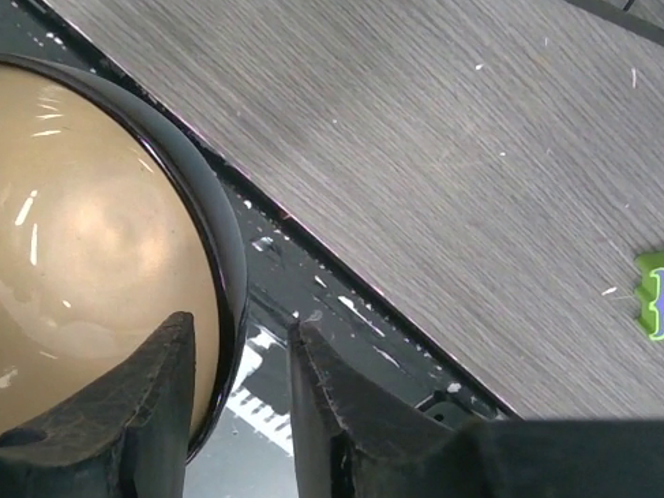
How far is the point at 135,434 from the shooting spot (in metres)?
0.07

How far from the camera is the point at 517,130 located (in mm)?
332

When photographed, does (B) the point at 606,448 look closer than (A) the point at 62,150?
Yes

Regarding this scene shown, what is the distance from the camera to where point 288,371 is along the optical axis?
0.40m

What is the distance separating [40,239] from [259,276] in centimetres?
19.9

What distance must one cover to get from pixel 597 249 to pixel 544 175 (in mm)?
58

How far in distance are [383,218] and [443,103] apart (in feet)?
0.24

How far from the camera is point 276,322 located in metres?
0.38

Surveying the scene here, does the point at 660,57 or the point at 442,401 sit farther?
the point at 442,401

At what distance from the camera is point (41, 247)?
0.17m

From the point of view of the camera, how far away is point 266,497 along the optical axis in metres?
0.45

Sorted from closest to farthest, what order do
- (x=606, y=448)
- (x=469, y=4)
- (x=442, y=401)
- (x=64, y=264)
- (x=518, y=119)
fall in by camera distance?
(x=606, y=448) < (x=64, y=264) < (x=469, y=4) < (x=518, y=119) < (x=442, y=401)

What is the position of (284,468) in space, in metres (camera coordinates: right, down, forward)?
(-0.036, 0.164, 0.437)

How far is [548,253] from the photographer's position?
0.36m

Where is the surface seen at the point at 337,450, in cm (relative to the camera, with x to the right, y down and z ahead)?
(0.0, 2.2, 6.6)

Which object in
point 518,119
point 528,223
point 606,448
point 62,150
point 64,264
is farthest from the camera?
point 528,223

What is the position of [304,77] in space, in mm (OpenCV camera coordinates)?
(-15, -92, 317)

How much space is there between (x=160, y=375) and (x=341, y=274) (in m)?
0.28

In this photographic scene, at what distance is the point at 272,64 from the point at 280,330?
0.17 metres

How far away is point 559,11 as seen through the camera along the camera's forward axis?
307 millimetres

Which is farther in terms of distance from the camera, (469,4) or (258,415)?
(258,415)

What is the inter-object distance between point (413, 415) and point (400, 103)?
0.26 meters

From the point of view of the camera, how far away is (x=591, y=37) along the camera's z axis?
1.026 feet
